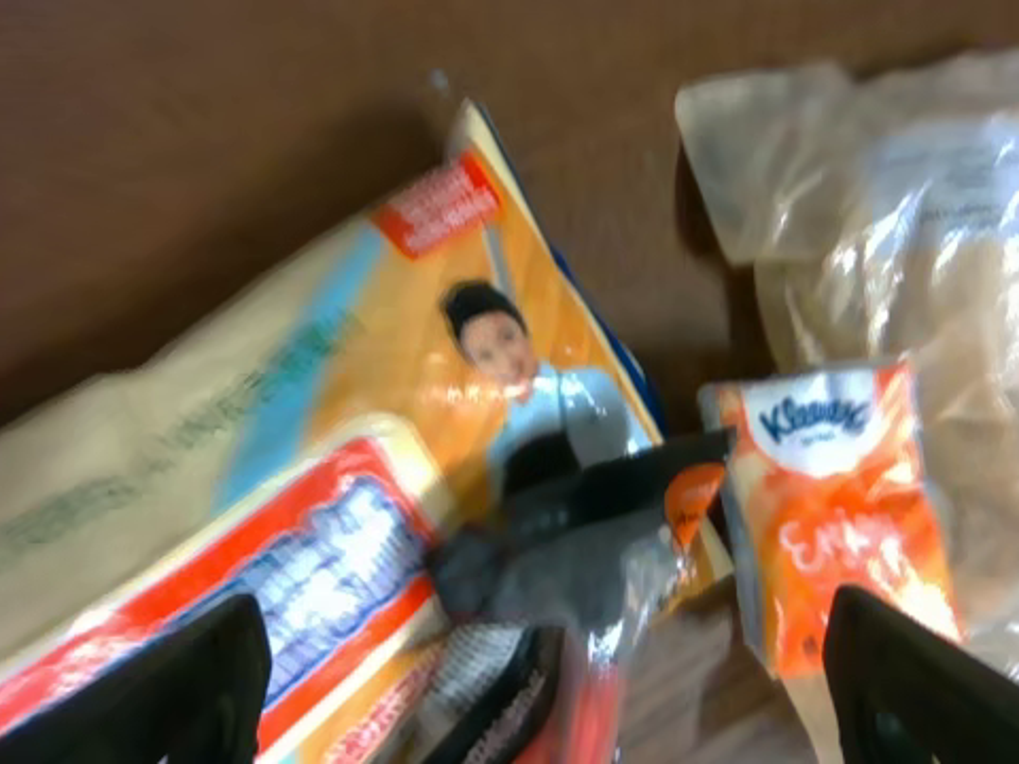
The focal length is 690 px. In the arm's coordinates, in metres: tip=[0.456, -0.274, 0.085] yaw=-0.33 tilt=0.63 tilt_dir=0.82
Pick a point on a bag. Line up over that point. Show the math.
Bag: at (264, 465)
Spot straight below the gripper: (484, 577)
Offset right in the image ≈ -0.042 m
Offset up in the image ≈ 0.021 m
Image right, in the arm's axes = (cos(yaw), sin(yaw)) = (cos(-0.33), sin(-0.33)) = (0.946, -0.324)
Image up, in the arm's axes = (-sin(yaw), cos(yaw)) = (0.324, 0.946)
Move = offset right × image right + offset up × image up = -0.042 × (0.946, -0.324) + 0.021 × (0.324, 0.946) = (-0.033, 0.033) m
Goal = tip + move = (0.456, -0.274) + (-0.033, 0.033) = (0.423, -0.241) m
Distance to move = √((-0.033)² + 0.033²) = 0.047 m
Lined up before the move (within 0.02 m)? 0.047 ≥ 0.02, so no
